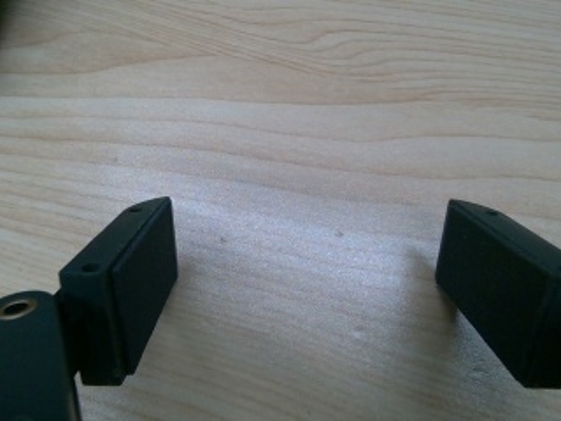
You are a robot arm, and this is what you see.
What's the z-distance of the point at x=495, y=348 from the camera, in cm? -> approx. 7.3 cm
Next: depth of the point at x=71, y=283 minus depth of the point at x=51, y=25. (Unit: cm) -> approx. -9.1 cm
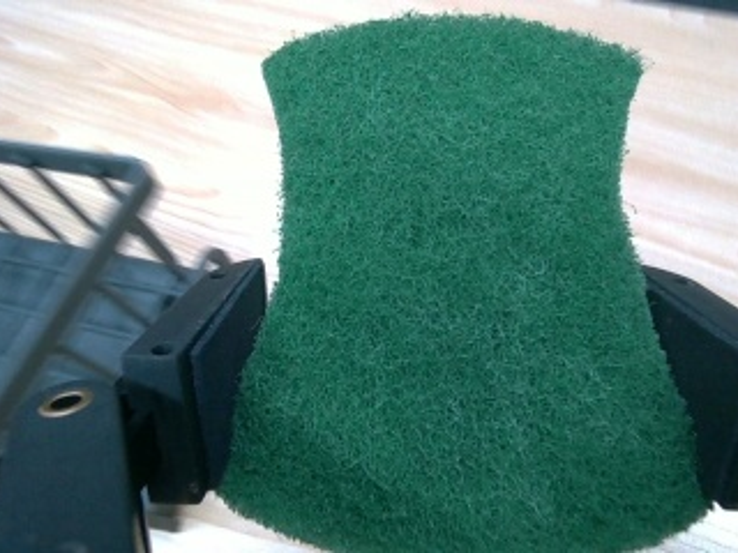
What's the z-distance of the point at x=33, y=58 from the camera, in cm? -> approx. 37.0 cm
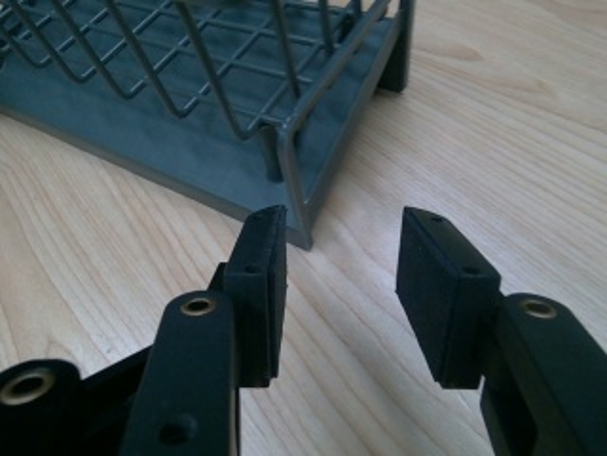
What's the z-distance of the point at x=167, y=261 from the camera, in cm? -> approx. 16.6 cm
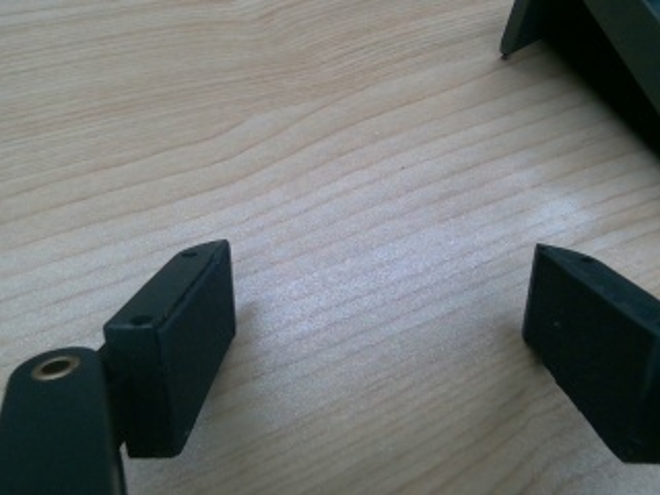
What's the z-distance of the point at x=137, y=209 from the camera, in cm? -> approx. 12.2 cm
